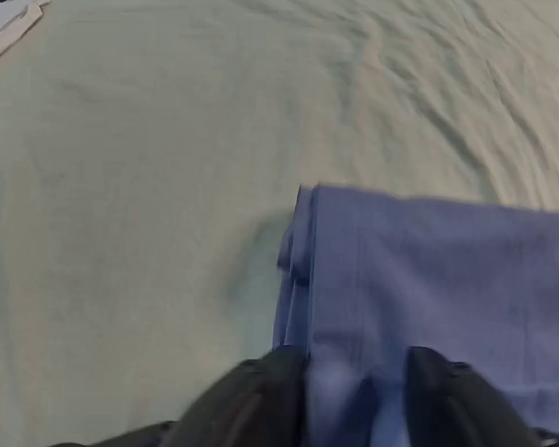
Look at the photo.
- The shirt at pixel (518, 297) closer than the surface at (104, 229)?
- Yes.
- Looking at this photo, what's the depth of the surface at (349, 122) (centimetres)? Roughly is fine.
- Approximately 20 cm.
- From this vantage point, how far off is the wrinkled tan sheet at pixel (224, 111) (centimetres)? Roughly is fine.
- Approximately 20 cm.
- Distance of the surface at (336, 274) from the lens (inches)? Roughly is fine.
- Approximately 5 in.
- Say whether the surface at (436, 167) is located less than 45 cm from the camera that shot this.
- Yes.
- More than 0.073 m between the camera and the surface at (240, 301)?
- Yes.
